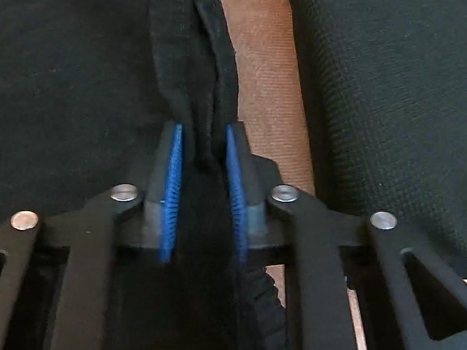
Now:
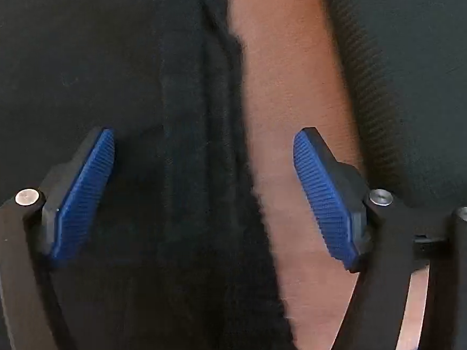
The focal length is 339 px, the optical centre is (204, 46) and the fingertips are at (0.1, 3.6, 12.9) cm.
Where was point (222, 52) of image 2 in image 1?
[209, 60]
